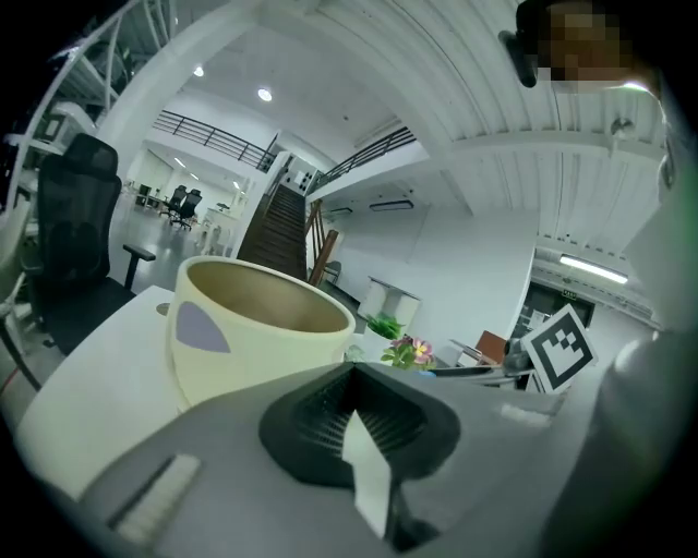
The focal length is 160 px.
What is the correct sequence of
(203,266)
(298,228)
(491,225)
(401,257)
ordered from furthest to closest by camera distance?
(298,228)
(401,257)
(491,225)
(203,266)

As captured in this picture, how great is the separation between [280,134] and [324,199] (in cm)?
309.6

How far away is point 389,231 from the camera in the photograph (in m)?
3.418

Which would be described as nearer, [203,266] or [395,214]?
[203,266]

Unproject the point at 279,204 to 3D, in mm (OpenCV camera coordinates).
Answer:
(-1913, -2073, 3956)

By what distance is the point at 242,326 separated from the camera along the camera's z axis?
99 millimetres

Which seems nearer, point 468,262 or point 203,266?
point 203,266

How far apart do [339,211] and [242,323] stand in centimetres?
491.7

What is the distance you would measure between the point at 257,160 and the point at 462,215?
595.5cm

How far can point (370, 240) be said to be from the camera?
379.2cm

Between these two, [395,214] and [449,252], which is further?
[395,214]

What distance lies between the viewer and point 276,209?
3741 mm

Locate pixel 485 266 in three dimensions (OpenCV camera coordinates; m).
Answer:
(1.842, -0.211, 1.889)

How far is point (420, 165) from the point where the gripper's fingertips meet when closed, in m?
2.406

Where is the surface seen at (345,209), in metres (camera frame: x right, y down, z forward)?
(-0.172, -1.974, 4.282)

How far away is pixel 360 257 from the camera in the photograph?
3895mm

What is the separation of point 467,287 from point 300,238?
3548 millimetres

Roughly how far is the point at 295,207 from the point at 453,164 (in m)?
4.083

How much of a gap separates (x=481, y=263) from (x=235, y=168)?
6167 millimetres

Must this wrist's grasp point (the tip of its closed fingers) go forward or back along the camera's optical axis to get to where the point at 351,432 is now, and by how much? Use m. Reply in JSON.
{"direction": "forward", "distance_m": 0.097}

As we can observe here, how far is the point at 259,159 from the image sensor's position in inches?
162.26

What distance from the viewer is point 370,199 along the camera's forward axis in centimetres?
364.2

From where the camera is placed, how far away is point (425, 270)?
2582 mm

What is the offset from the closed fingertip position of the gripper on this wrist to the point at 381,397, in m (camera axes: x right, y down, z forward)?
(0.008, 0.008, -0.034)

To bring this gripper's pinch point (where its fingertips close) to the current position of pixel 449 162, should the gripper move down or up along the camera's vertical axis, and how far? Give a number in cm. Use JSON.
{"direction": "up", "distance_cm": 142.9}

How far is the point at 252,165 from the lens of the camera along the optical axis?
13.478ft

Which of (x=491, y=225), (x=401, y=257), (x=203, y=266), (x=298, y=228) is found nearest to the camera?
(x=203, y=266)
